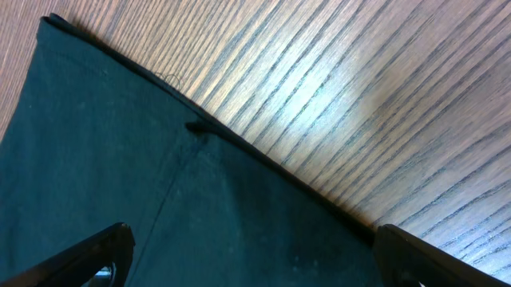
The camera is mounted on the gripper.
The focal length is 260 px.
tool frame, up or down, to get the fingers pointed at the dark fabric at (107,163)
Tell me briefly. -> The gripper should go down.
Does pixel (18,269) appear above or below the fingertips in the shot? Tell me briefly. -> Pixel (18,269) appears below the fingertips in the shot.
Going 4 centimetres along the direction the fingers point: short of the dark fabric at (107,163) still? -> yep
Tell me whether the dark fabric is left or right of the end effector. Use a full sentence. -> To center on the dark fabric, the arm must translate left.
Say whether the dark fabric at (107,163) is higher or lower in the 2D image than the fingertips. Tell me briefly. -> In the 2D image, the dark fabric at (107,163) appears higher than the fingertips.
